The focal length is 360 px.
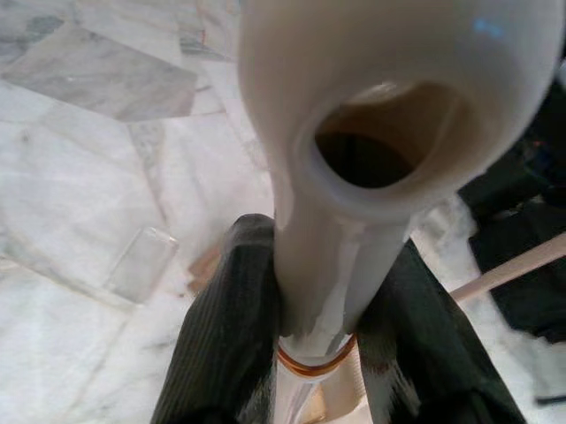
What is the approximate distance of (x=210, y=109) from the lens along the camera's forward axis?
3.596ft

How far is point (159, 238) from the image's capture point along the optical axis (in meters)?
0.830

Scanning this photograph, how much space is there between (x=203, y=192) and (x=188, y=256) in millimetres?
187

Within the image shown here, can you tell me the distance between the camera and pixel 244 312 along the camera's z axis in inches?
2.38

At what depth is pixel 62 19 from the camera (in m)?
1.033

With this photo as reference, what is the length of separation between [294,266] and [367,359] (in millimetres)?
26

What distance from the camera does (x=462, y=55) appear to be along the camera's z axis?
4.9 centimetres

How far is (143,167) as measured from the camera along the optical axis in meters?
0.903

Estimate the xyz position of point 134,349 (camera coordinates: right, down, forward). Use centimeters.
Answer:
(-29.5, 26.7, 69.9)

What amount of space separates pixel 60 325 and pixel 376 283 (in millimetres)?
773

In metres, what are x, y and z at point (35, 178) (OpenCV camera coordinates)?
(-0.553, -0.073, 0.792)

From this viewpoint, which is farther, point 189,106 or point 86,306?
point 189,106

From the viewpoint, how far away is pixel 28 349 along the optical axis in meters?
0.635

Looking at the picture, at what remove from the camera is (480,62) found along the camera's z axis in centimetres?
4.9

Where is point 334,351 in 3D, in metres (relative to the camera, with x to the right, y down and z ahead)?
(0.011, 0.033, 0.084)

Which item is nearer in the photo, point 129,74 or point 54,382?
point 54,382

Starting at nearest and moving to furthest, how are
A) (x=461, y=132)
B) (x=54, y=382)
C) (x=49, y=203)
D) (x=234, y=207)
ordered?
1. (x=461, y=132)
2. (x=54, y=382)
3. (x=49, y=203)
4. (x=234, y=207)

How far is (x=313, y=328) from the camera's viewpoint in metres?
0.074

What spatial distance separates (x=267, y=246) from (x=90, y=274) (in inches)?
30.57

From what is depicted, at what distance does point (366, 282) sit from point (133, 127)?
1007 mm

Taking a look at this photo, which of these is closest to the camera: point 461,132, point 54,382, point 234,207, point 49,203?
point 461,132

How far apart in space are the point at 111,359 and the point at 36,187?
0.409 meters
